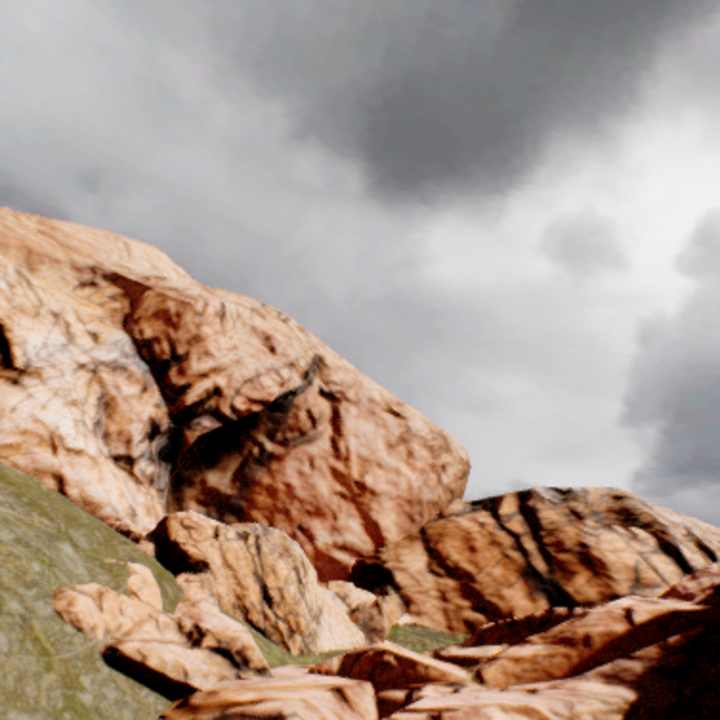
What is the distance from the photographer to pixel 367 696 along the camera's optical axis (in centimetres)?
1773

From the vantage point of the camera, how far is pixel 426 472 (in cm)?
4543

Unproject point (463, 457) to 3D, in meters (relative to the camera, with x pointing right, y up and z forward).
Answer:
(7.91, -7.94, 48.67)

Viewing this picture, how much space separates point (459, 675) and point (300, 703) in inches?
215

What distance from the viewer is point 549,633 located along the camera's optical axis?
764 inches

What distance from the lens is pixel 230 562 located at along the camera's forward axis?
26.6 metres

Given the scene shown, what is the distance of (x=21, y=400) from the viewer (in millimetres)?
28921

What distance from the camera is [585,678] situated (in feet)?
49.3

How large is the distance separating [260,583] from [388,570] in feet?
47.8

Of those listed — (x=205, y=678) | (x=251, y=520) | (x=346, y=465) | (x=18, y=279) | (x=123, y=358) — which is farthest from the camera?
(x=346, y=465)

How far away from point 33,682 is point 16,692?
65 cm

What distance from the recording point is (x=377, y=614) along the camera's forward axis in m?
33.5

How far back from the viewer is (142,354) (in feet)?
121

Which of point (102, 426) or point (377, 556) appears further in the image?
point (377, 556)

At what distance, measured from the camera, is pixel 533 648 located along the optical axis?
18717mm

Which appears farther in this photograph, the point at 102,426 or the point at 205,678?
the point at 102,426

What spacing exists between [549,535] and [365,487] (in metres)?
12.4

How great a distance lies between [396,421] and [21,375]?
25.9 metres

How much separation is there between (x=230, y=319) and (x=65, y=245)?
14511 millimetres

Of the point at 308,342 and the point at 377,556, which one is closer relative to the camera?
the point at 377,556

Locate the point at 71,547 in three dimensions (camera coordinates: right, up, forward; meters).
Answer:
(-10.98, -7.14, 21.41)

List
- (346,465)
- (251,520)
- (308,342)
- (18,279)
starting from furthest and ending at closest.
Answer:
(308,342)
(346,465)
(251,520)
(18,279)

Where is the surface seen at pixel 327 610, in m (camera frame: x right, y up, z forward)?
(-1.67, -12.94, 29.99)
